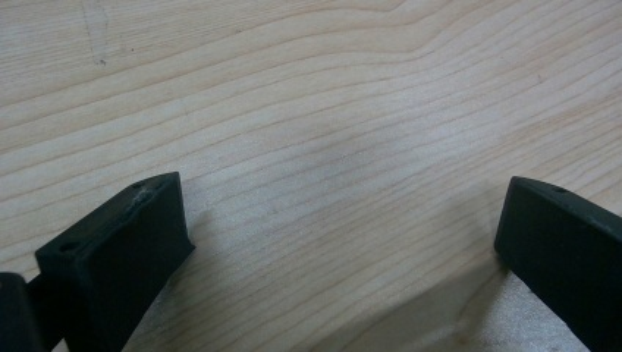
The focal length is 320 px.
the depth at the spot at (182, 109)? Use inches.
It's 4.6 in away.
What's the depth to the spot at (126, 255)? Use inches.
I'd say 2.5 in.
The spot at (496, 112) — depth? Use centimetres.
Around 11.7 cm.
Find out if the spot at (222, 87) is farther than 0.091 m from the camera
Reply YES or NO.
YES
